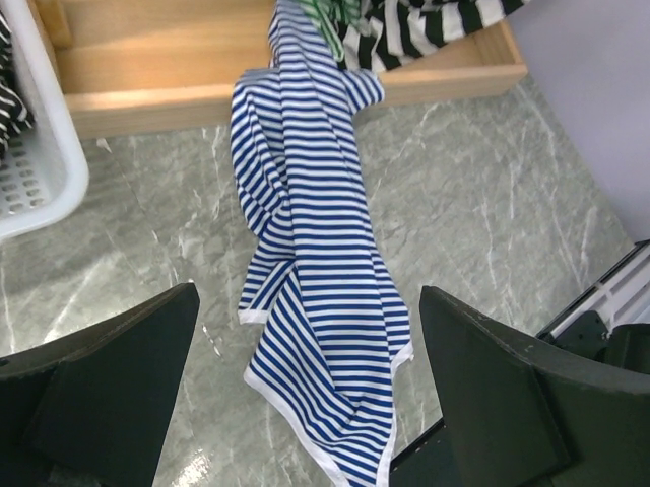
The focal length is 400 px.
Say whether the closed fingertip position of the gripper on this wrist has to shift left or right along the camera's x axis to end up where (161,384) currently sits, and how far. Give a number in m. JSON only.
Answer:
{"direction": "left", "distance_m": 0.042}

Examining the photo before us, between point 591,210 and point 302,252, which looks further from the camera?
point 591,210

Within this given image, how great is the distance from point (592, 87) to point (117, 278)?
674 mm

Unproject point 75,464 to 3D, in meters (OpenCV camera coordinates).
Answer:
(-0.049, 0.043, 0.078)

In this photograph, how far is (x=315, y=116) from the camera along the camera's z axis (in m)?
0.387

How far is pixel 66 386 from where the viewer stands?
0.074m

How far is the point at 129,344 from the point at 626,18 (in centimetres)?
69.2

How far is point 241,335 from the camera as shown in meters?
0.382

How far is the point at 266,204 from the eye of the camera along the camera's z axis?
1.242 ft

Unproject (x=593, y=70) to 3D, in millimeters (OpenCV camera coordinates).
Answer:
(391, -254, 569)

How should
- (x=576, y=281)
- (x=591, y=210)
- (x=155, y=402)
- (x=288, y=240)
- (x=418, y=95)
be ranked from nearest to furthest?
(x=155, y=402) < (x=288, y=240) < (x=418, y=95) < (x=576, y=281) < (x=591, y=210)

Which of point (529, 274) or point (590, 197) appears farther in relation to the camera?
point (590, 197)

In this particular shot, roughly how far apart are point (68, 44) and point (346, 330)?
0.387m

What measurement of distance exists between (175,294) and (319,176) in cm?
27.1

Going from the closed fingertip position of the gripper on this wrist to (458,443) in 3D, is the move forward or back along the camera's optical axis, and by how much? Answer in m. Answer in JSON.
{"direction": "back", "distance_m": 0.042}

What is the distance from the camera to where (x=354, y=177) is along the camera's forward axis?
42.4 cm

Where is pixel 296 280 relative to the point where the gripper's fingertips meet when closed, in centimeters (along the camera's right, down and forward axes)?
(-2.0, 1.5, 22.3)

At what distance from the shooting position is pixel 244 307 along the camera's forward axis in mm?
384

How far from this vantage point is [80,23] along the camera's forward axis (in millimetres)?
398

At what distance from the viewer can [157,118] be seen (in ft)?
1.241

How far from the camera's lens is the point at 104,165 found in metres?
0.378

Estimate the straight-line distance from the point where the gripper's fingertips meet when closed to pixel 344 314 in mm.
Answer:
228

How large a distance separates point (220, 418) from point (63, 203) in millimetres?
224

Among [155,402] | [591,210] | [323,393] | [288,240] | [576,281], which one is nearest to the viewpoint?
[155,402]

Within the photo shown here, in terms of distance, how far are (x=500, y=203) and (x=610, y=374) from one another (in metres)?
0.505

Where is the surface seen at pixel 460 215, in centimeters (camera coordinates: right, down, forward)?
(17.3, -3.9, 50.3)

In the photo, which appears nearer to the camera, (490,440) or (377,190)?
(490,440)
